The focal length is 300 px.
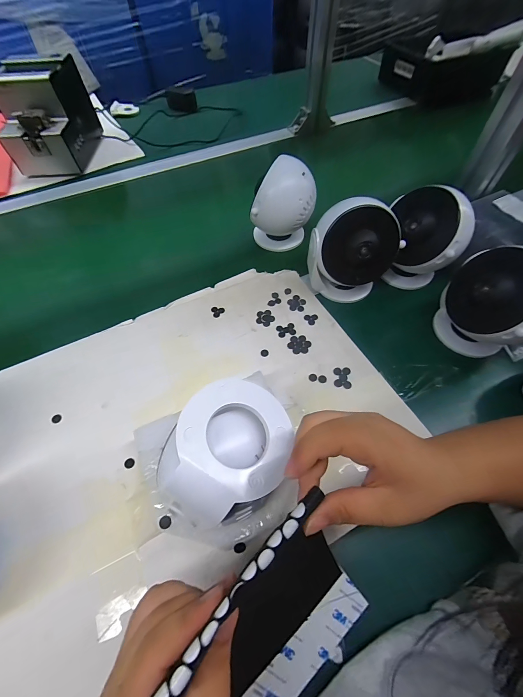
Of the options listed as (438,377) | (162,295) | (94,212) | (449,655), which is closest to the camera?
(449,655)

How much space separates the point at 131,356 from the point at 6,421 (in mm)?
150

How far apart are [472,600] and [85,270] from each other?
1.43 meters

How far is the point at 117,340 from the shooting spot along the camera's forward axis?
38.6 cm

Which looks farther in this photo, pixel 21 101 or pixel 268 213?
pixel 21 101

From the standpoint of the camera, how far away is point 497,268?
13.04 inches

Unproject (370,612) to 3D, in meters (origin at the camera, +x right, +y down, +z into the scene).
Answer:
(0.092, 0.225, 0.253)

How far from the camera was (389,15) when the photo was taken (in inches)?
43.40

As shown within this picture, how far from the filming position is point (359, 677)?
0.22m

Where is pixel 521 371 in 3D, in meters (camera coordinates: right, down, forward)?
(0.332, 0.030, 0.381)

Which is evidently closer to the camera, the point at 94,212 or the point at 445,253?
the point at 445,253

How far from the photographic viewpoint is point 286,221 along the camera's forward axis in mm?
441

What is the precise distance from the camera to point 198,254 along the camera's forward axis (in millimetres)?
1281

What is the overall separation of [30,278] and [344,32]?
1473 millimetres

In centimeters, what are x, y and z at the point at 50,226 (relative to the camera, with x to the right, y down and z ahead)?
(-76.9, -44.5, 108.6)

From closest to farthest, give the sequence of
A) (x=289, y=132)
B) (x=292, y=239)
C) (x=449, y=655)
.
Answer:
(x=449, y=655) → (x=292, y=239) → (x=289, y=132)

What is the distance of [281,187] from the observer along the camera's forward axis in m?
0.41

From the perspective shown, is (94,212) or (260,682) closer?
(260,682)

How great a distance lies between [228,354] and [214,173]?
38.16 inches

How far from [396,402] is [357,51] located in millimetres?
1424

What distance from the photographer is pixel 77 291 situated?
1256mm

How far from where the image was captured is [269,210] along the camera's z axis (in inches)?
16.91

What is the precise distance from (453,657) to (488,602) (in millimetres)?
49
